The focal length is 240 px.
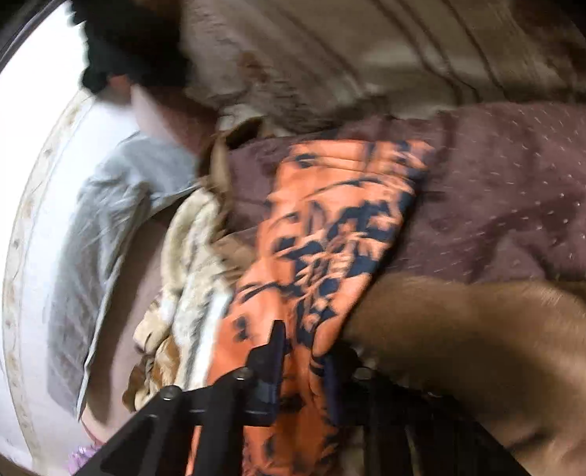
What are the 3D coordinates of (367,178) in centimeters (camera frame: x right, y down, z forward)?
(4.0, -3.3, 12.5)

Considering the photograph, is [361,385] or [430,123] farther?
[430,123]

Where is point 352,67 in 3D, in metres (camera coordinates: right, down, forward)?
(0.044, -0.134, 0.151)

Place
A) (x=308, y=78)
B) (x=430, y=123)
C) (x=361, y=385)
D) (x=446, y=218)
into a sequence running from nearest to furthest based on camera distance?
1. (x=361, y=385)
2. (x=446, y=218)
3. (x=430, y=123)
4. (x=308, y=78)

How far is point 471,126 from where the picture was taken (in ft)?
0.299

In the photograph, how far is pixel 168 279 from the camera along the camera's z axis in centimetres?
34.2

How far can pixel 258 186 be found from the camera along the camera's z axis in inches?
9.46

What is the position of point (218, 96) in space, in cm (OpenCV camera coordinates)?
(-12.2, -23.6, 33.9)

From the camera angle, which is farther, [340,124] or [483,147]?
[340,124]

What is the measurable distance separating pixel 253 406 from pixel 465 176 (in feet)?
0.436

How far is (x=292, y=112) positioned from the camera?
0.827ft

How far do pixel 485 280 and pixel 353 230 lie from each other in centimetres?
6.8

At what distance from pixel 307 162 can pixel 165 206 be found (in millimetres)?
309

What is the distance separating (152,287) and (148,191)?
17.0 cm

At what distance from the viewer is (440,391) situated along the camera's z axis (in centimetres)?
6.6

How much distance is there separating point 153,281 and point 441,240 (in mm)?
435

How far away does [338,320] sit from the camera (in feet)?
0.328

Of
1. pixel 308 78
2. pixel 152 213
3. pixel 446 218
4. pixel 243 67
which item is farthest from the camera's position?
pixel 152 213

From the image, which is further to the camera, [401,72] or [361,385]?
[401,72]

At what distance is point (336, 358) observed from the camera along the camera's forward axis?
0.303 feet

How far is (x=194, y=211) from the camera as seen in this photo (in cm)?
35.7

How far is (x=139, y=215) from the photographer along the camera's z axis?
1.118ft

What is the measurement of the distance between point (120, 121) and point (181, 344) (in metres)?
0.668
